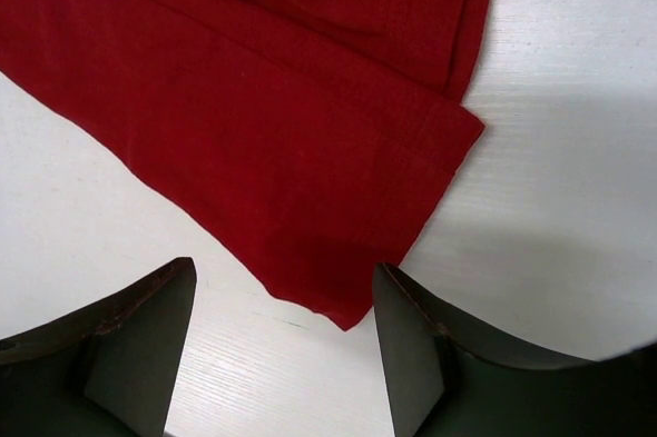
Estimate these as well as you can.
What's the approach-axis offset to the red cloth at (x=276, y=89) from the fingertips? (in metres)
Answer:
0.084 m ahead.
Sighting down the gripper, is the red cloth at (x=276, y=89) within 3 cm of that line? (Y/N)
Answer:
Y
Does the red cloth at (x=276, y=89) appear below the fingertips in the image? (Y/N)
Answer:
N.
